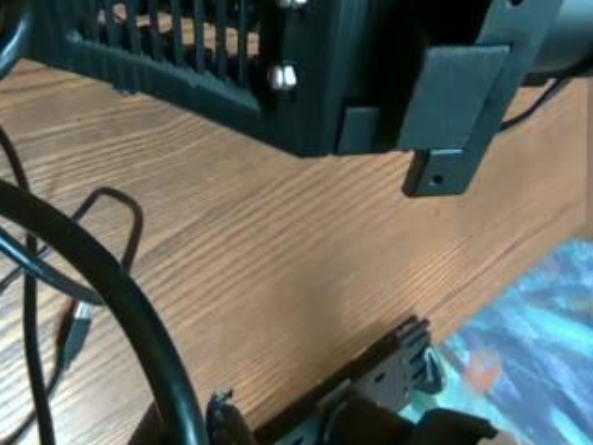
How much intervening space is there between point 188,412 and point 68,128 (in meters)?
0.317

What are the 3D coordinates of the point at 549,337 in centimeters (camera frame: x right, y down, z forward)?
(41.1, 19.0, 108.1)

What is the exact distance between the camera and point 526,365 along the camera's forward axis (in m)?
1.137

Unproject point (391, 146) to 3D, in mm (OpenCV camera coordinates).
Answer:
(21, -17, 142)

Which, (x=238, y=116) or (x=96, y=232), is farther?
(x=96, y=232)

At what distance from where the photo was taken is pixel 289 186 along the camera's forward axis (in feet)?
1.635

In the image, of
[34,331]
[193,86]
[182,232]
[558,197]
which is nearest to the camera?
[193,86]

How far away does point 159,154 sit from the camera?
405 millimetres

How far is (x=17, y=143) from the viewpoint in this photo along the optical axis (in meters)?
0.334

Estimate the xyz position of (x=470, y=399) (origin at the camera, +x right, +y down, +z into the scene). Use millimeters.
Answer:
(330, 343, 1247)

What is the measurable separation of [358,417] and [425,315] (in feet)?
0.635

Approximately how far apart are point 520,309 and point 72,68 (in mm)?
1071

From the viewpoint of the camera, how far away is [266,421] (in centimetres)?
53.0

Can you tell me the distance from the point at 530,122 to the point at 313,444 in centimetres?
47.0

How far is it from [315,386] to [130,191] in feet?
0.903

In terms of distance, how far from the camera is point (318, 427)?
0.528m

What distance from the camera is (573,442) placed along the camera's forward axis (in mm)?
1127

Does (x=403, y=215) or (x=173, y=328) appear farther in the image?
(x=403, y=215)

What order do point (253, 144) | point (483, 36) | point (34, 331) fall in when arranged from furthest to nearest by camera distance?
point (253, 144), point (34, 331), point (483, 36)

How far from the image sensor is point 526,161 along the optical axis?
0.777 meters

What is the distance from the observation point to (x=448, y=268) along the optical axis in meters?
0.695

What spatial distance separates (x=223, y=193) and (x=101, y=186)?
0.331 ft

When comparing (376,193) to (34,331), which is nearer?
(34,331)
